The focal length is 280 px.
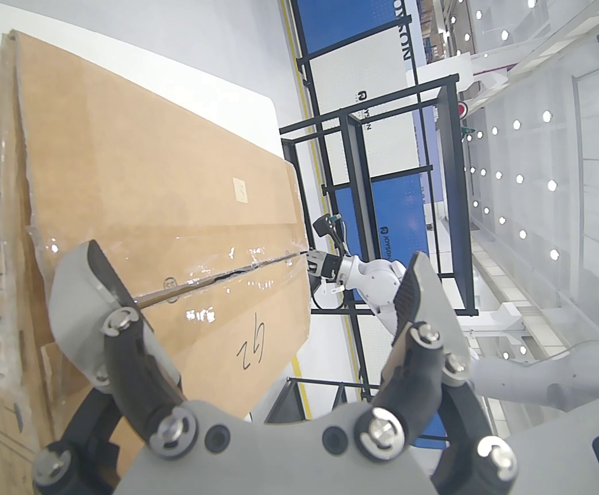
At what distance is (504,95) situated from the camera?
4397 mm

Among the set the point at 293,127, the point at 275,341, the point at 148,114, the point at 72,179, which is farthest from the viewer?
the point at 293,127

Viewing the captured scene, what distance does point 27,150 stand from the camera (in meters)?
0.087

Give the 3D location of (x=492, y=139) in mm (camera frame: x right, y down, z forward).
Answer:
(3331, -1853, 4805)

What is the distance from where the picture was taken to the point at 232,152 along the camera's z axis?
22.9 centimetres

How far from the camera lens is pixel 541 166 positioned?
4109 mm

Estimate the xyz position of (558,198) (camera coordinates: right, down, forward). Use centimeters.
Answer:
(368.8, -69.8, 395.4)

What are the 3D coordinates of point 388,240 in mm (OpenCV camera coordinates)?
(1013, -82, 3203)

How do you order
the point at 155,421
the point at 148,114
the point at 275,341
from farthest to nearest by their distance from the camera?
the point at 275,341 > the point at 148,114 > the point at 155,421

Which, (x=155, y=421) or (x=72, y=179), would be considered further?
(x=72, y=179)

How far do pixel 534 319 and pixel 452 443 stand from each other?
18.202 ft

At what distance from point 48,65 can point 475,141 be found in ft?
19.465

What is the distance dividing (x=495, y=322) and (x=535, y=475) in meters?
4.954

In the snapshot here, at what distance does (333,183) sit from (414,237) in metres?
1.087

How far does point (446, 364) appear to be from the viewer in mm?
82

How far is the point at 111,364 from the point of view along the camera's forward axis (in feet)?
0.219

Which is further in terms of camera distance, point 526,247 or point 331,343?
point 526,247

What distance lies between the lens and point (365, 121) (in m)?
1.274

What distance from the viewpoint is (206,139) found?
0.643 ft

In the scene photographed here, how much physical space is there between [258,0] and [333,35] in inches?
34.34

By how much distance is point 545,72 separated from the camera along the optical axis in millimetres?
3696

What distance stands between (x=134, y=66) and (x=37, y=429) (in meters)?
0.401

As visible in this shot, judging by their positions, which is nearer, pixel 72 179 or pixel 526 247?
pixel 72 179
